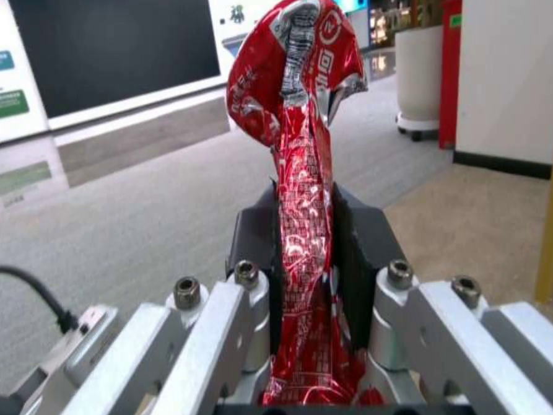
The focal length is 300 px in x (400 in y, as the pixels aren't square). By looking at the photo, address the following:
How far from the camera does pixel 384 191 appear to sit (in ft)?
4.45

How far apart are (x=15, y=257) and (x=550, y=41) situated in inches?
97.25

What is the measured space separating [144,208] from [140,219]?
5.52 inches

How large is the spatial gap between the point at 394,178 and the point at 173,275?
106.2 cm

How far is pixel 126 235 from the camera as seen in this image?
1524 millimetres

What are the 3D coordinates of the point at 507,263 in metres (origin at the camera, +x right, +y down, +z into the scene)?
(0.657, 0.120, 0.836)

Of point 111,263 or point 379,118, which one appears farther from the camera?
point 379,118

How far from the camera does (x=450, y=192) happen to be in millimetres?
1228

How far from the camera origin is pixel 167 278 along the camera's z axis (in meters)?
1.14

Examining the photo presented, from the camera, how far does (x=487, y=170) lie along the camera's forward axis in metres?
1.32

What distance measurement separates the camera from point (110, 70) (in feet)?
14.56

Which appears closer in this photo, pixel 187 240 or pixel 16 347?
pixel 16 347

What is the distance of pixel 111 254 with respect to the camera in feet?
4.53

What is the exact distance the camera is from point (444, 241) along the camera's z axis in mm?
977

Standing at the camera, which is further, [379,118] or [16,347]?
[379,118]

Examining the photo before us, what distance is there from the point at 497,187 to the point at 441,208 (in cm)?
25.6

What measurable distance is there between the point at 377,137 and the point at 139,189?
5.490 ft

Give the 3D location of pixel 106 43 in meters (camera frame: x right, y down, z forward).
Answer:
(-2.516, -1.815, 4.388)

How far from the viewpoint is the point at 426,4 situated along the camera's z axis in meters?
1.68

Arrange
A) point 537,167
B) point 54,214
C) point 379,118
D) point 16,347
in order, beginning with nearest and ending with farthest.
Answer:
point 16,347 < point 537,167 < point 54,214 < point 379,118

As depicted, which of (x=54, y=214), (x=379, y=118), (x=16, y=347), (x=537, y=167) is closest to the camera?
(x=16, y=347)

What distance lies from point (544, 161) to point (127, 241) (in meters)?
1.82

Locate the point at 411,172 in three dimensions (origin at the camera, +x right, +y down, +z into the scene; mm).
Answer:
(665, -129, 1462)
